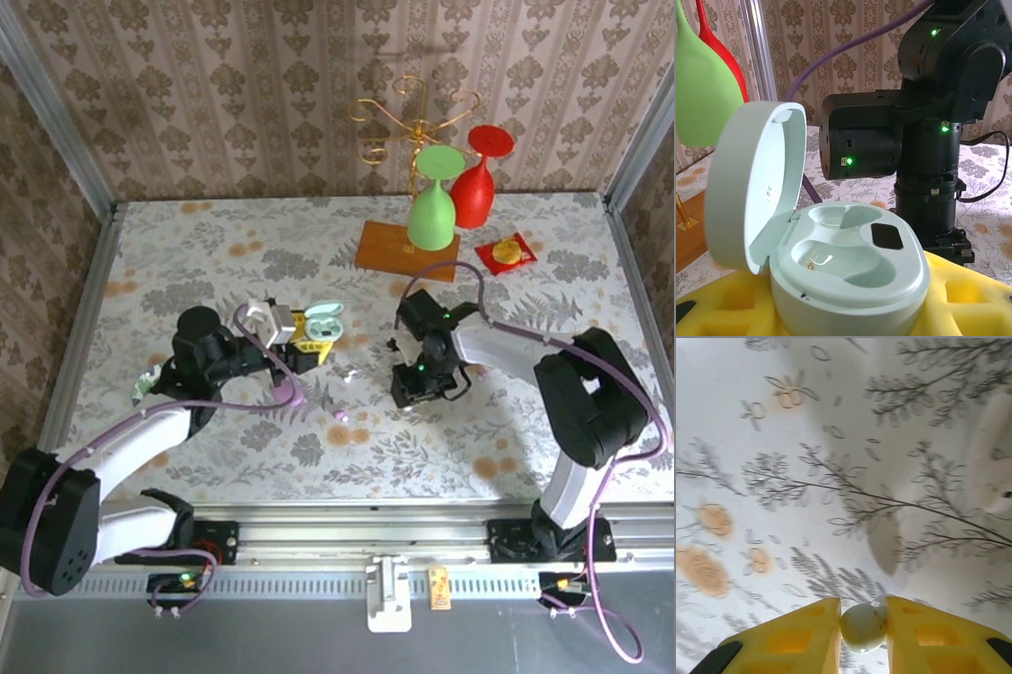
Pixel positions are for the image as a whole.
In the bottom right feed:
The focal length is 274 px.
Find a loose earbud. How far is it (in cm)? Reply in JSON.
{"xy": [995, 472], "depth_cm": 7.3}
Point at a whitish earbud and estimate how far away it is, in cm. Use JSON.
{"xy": [863, 626], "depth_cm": 8.6}
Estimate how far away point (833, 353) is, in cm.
8.1
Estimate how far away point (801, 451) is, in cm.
9.7
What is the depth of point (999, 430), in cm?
7.4
